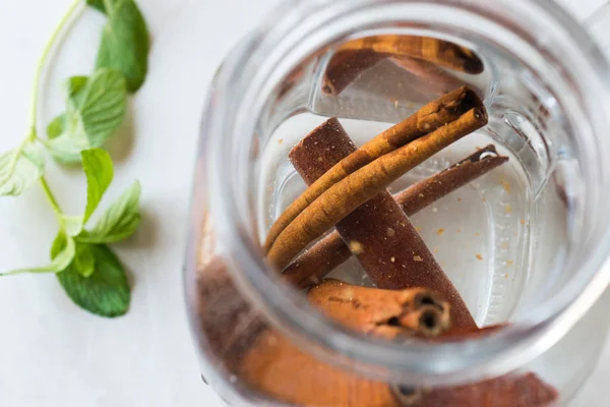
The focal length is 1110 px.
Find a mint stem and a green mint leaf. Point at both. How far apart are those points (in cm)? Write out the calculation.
Mint stem: pixel (51, 197), depth ≈ 31.0 cm
Green mint leaf: pixel (88, 114), depth ≈ 30.9 cm
Offset across the image ≈ 2.6 cm
Depth offset = 31.0 − 30.9 = 0.1 cm
Total distance = √(offset across the image² + depth offset²) = √(2.6² + 0.1²) = 2.6 cm
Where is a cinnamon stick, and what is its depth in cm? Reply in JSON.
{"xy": [408, 204], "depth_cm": 28.2}
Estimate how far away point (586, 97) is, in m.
0.246
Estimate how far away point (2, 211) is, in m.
0.316
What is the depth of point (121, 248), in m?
0.310
